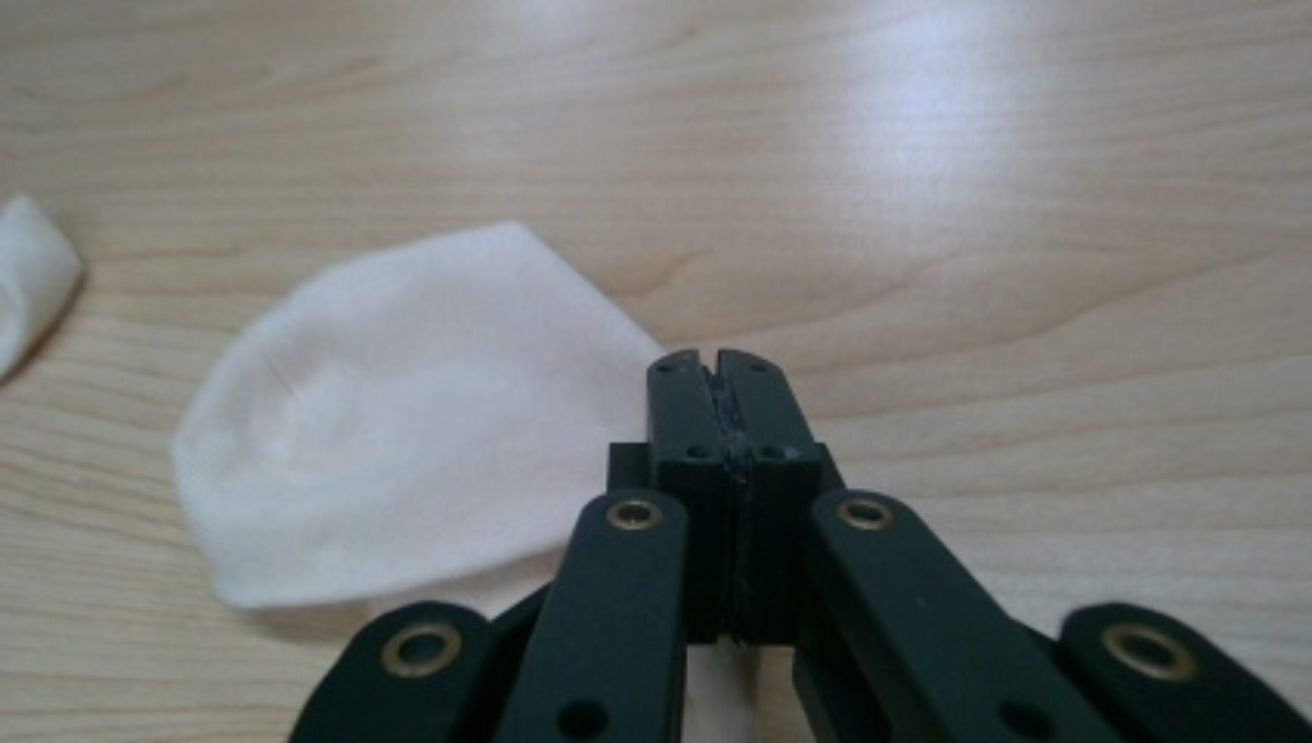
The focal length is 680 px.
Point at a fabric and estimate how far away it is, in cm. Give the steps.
Location: (413, 410)
Endpoints: (266, 606), (562, 261)
Apparent size = sqrt((562 - 266)^2 + (606 - 261)^2) = 455 px
Actual size ≈ 8.8 cm
Depth = focal length * actual size / apparent size = 680 * 8.8 / 455 = 13.2 cm
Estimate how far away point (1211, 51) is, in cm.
16.2
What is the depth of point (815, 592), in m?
0.073
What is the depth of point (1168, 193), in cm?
14.0
